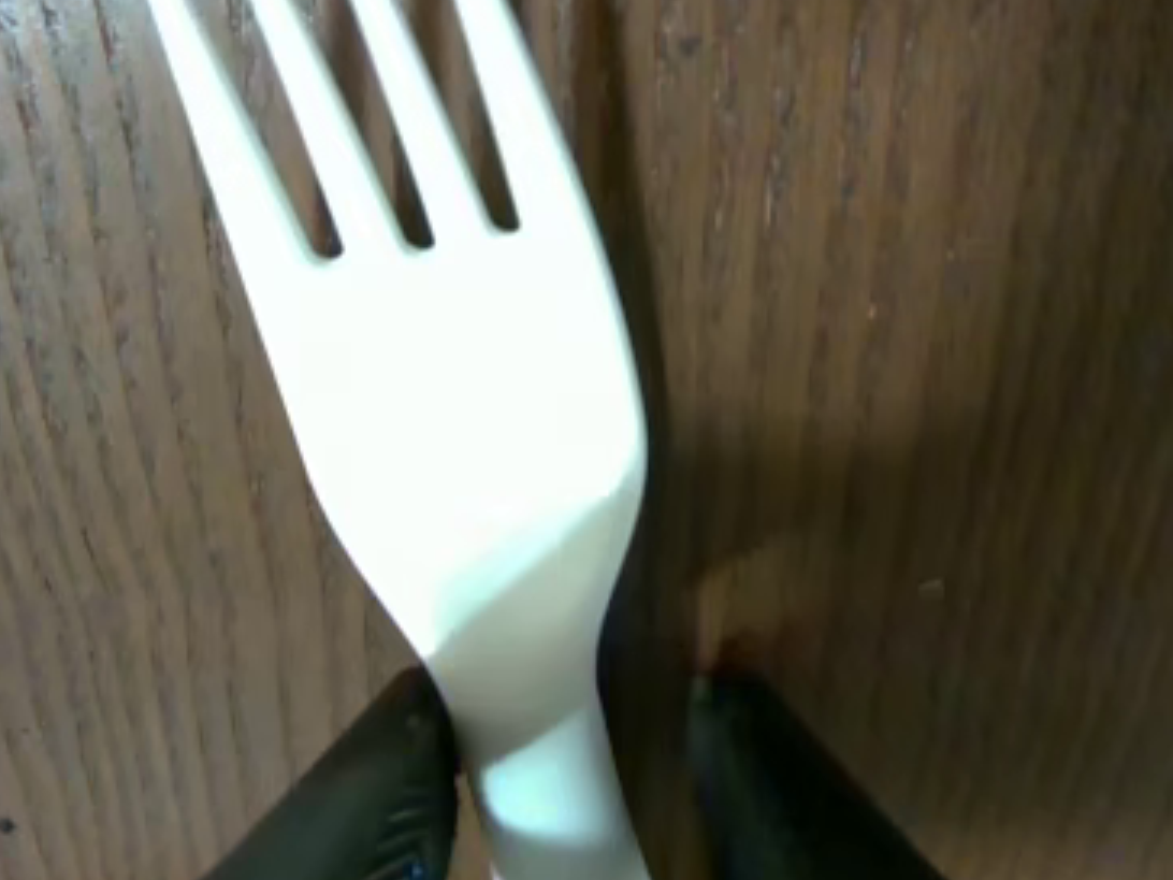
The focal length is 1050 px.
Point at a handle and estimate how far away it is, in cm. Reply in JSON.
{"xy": [546, 788], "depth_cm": 9.3}
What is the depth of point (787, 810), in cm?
6.5
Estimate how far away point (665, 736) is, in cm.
9.8
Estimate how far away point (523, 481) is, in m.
0.082
